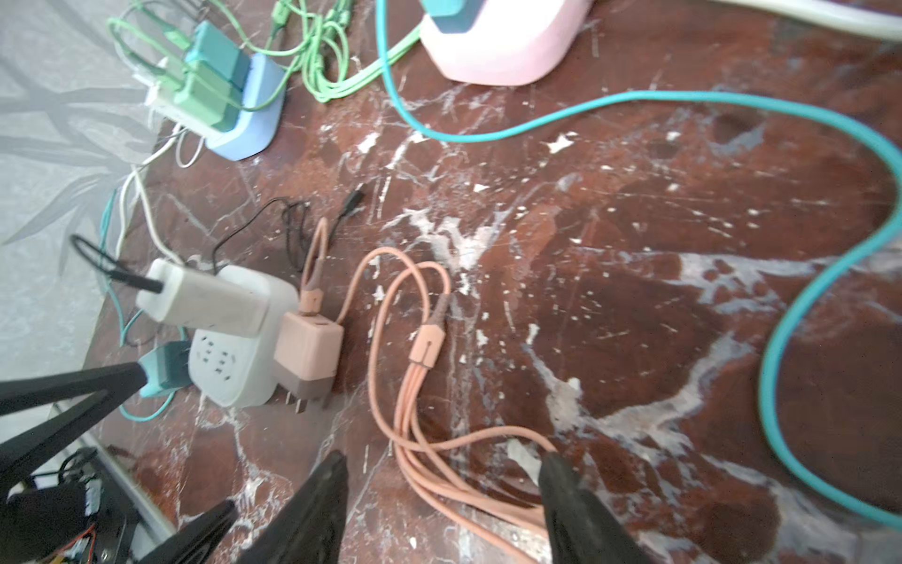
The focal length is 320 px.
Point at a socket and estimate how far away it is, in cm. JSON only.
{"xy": [233, 367], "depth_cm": 24.0}
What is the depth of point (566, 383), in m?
0.15
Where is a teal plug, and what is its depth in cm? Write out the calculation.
Pixel: (164, 363)
Endpoints: (164, 344), (165, 394)
Size in the image = sqrt((165 - 164)^2 + (394 - 344)^2) = 50 px
Real size: about 4.6 cm
Depth = focal length * real size / size in the image = 320 * 4.6 / 50 = 29.4 cm
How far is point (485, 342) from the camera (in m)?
0.18
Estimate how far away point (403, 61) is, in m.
0.26
